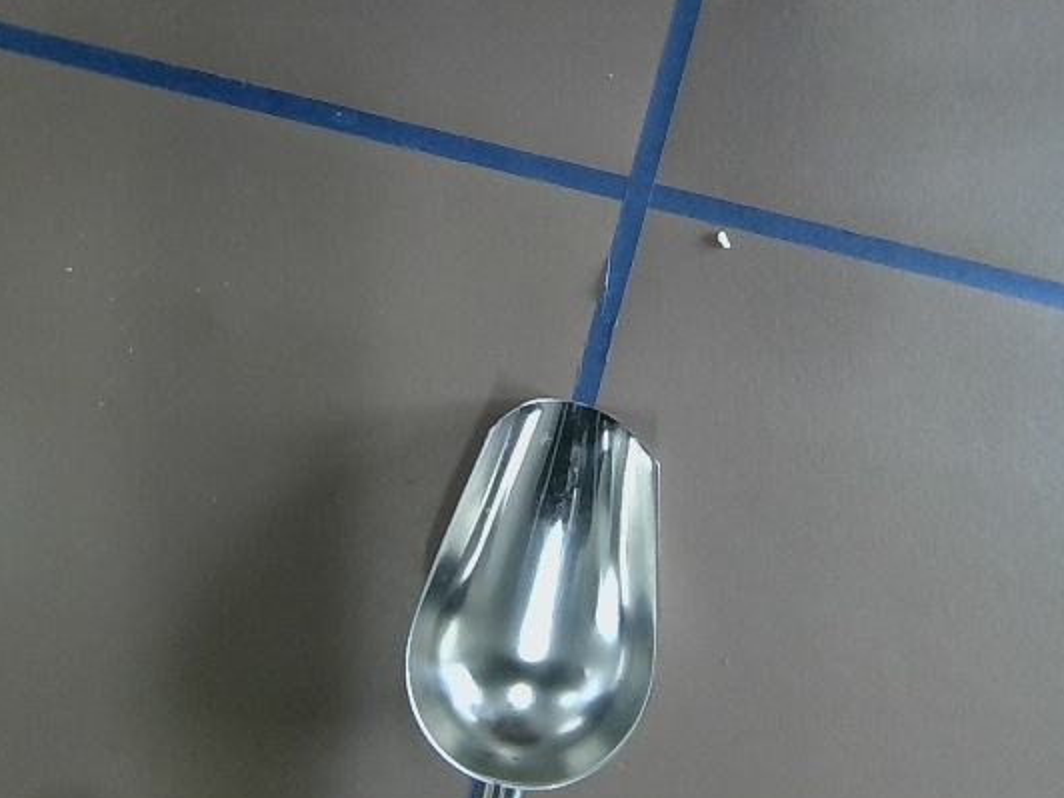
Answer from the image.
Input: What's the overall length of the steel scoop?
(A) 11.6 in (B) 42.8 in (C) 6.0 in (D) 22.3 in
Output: (C)
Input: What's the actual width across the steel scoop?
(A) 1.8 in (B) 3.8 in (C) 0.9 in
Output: (B)
